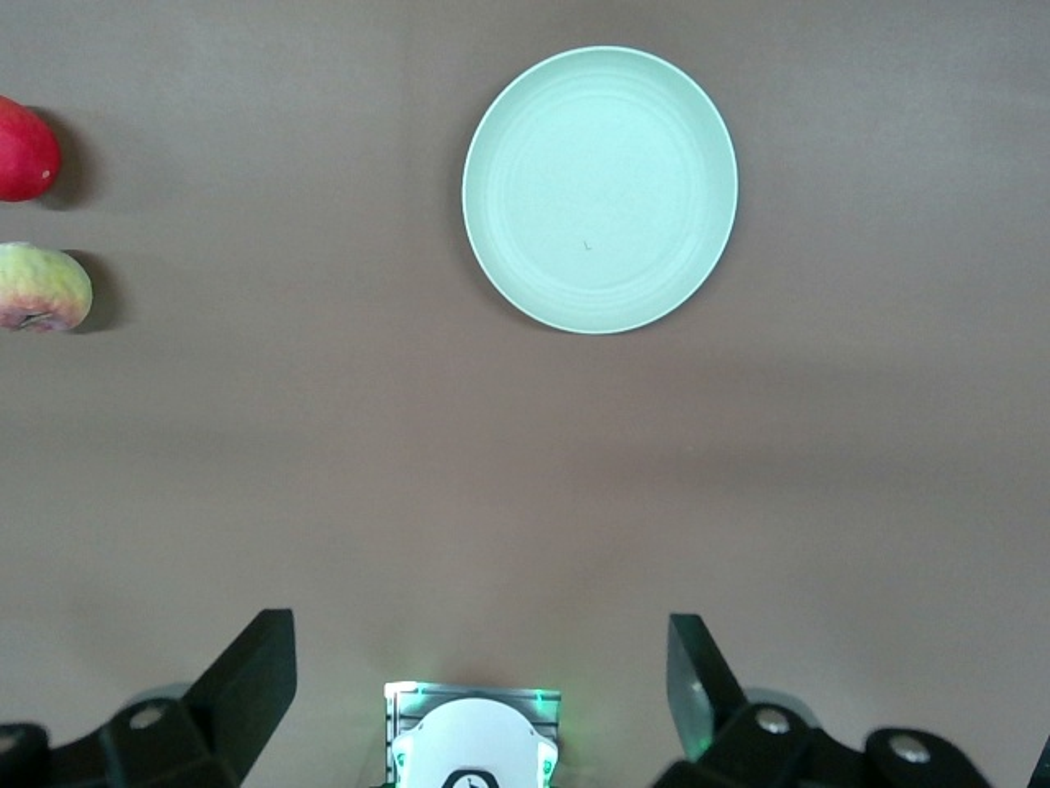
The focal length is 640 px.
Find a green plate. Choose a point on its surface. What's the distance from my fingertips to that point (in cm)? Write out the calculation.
Where the fingertips would meet: at (487, 627), depth ~ 16.4 cm
Green plate: at (599, 189), depth ~ 53.5 cm
Ahead = object depth - fingertip depth = 53.5 - 16.4 = 37.1 cm
Right of the fingertips ~ 7.0 cm
Down from the fingertips ~ -23.4 cm
Distance = sqrt(ahead**2 + right**2 + down**2) = sqrt(37.1**2 + 7.0**2 + (-23.4)**2) = 44.4 cm
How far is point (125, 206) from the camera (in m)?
0.54
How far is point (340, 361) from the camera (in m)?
0.58
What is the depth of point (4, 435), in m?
0.61
